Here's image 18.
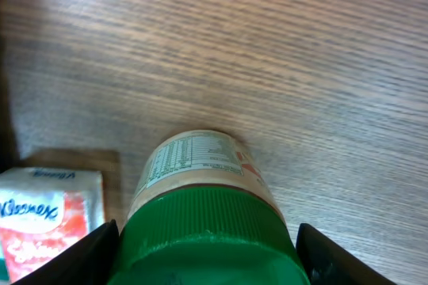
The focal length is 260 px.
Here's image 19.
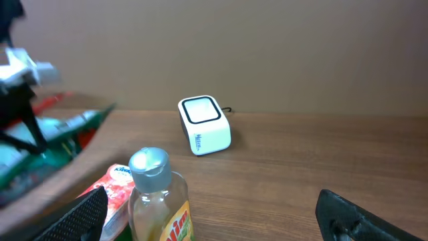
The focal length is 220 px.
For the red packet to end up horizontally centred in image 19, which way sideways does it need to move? right
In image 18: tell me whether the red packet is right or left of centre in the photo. left
